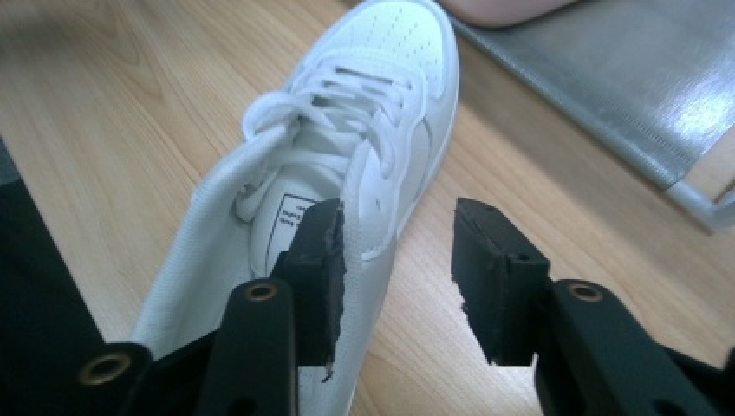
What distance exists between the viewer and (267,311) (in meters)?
0.064

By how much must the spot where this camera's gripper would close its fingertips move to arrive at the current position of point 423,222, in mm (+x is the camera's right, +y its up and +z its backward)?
(25, -2, -111)

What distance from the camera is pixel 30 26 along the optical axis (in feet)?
0.964

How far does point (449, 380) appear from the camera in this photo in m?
0.190

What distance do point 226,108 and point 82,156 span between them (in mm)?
98

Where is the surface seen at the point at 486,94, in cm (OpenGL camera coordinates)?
(8.3, 7.8, -26.0)

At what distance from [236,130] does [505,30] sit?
0.689 feet

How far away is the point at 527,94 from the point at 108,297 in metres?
0.291

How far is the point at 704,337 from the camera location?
0.196m

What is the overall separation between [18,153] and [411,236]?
26.4 cm

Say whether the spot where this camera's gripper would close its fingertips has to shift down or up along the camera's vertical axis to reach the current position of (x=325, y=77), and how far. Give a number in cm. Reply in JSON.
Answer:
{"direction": "up", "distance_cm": 6.8}

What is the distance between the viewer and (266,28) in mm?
289

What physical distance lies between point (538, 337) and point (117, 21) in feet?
1.193

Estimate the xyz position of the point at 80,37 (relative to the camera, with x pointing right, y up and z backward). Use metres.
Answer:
(-0.221, 0.132, -0.289)

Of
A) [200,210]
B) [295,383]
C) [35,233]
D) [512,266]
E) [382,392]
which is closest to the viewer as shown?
[295,383]

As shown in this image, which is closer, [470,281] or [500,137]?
[470,281]

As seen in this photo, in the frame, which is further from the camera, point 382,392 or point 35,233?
point 35,233

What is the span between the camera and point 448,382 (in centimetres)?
19.0

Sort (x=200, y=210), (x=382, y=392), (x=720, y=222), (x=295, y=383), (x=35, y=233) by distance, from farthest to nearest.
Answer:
(x=35, y=233) → (x=720, y=222) → (x=382, y=392) → (x=200, y=210) → (x=295, y=383)

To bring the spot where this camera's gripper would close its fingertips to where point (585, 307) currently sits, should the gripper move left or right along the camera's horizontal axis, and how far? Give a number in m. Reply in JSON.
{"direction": "right", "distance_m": 0.028}

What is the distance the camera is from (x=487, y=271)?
0.081 m

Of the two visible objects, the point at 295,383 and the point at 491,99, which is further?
the point at 491,99

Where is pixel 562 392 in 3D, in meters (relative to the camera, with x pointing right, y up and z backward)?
(0.033, -0.031, -0.063)

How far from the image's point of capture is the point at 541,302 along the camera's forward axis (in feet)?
0.239

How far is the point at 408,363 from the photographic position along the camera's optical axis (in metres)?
0.193

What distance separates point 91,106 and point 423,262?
25.2 cm

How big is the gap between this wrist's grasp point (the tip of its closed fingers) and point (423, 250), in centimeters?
10.9
